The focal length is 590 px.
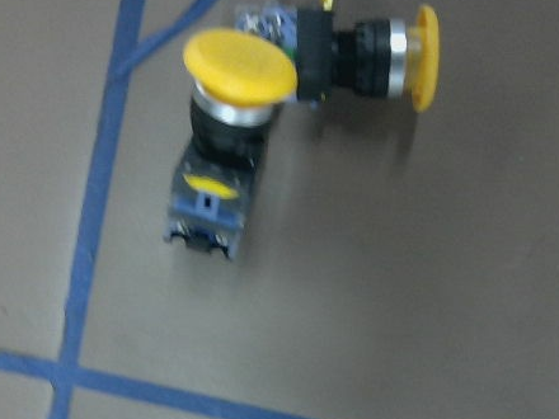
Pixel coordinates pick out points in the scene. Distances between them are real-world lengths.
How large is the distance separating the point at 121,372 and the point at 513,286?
183mm

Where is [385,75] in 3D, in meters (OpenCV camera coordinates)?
(0.041, -0.052, 0.230)

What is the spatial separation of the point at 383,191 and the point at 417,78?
50 millimetres

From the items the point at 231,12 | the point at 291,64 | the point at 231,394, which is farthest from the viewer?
the point at 231,394

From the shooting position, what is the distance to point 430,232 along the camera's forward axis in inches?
10.14

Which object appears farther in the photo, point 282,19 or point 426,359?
point 426,359

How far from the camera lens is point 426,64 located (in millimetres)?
227

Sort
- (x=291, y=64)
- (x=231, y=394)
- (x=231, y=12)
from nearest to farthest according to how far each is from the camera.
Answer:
(x=291, y=64) < (x=231, y=12) < (x=231, y=394)

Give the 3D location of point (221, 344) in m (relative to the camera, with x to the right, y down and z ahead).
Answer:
(-0.026, 0.062, 0.265)

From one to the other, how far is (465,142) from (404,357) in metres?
0.100

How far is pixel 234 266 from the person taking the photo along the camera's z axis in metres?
0.261

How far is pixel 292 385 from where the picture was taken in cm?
26.7

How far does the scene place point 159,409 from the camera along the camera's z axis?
272 millimetres

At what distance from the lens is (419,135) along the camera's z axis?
0.253 meters

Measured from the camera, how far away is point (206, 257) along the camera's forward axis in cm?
26.1

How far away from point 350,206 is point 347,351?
67mm

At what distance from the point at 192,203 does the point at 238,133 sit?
36 mm

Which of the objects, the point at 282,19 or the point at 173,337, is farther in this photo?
the point at 173,337

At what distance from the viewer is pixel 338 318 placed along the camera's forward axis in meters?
0.263

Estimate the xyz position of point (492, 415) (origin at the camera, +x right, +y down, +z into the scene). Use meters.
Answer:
(0.100, 0.097, 0.267)

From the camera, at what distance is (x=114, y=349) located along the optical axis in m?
0.268

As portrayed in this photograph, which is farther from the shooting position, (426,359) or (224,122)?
(426,359)

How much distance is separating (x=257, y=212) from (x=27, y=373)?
130 millimetres
